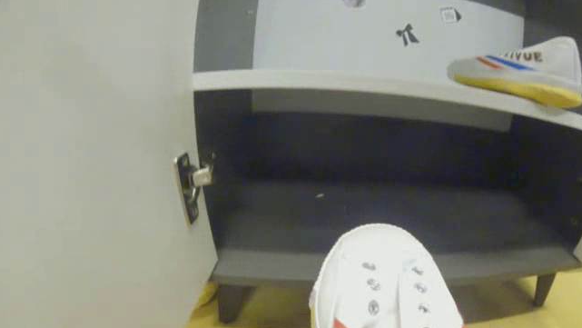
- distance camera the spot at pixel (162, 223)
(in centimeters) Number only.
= 18.7
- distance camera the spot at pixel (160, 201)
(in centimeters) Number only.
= 18.6
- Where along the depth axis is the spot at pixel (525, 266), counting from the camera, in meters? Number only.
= 0.229
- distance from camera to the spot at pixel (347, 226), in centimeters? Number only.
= 33.8
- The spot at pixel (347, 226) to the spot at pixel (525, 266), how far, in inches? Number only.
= 8.9
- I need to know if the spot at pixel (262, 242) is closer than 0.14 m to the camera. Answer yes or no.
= No
